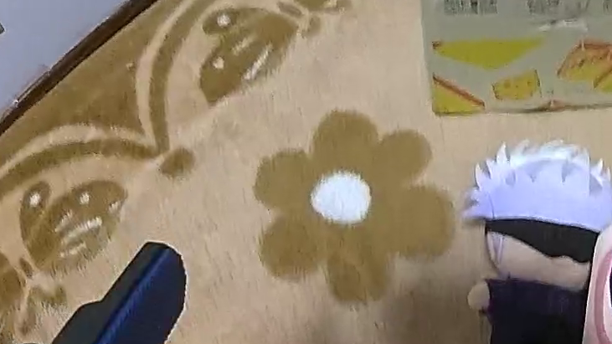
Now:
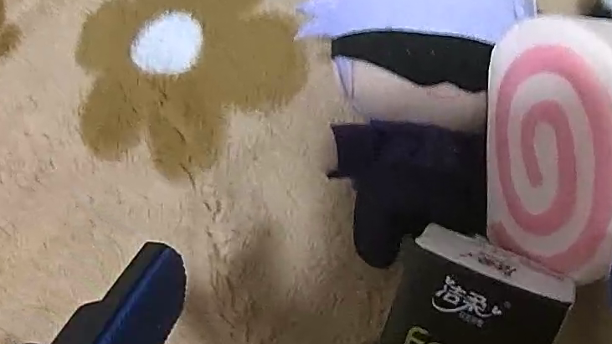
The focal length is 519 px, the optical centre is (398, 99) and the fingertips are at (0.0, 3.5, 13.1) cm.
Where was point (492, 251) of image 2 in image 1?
out of view
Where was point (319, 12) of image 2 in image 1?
[481, 200]
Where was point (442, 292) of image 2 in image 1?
out of view
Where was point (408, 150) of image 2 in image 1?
[535, 299]
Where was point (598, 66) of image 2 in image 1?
out of view
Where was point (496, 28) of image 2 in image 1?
[601, 223]
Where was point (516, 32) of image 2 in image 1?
out of view
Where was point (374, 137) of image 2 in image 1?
[512, 290]
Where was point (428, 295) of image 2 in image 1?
out of view
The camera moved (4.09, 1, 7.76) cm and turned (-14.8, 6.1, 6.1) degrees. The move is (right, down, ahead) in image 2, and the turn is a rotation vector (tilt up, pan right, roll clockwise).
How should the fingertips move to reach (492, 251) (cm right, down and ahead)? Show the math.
In image 1: out of view, so can't triangulate
Depth by eye ≈ 13.8 cm
Right of the camera ≈ 2.6 cm
Down from the camera ≈ 4.2 cm
From the fingertips = (right, down, depth) - fingertips = (2.6, 4.2, 13.8) - (0.0, 3.5, 13.1) = (2.6, 0.7, 0.7) cm
Would closing now pinch that exact spot? maybe
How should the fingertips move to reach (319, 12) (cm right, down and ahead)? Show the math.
In image 1: (481, 200)
Lens distortion: small
With the camera's turn undone = (481, 200) rotated by (14.8, -6.1, -6.1) degrees = (427, 58)
Shift in x = 427 - 319 = 108 px
Pixels from centre = 427 - 398 = 29 px
Depth = (focal length × move right - pixels from centre × move ahead) / shift = (519 × 4.09 - 29 × 7.76) / 108 = (2122.71 - 225.04) / 108 = 1897.67 / 108 = 17.6 cm
Right of the camera = (x - centre x) × depth / focal length = (319 - 398) × 17.6 / 519 = -2.7 cm
Down from the camera = (y - centre y) × depth / focal length = (12 - 99) × 17.6 / 519 = -3.0 cm
From the fingertips = (right, down, depth) - fingertips = (-2.7, -3.0, 17.6) - (0.0, 3.5, 13.1) = (-2.7, -6.5, 4.5) cm
Would closing now pinch that exact spot? no
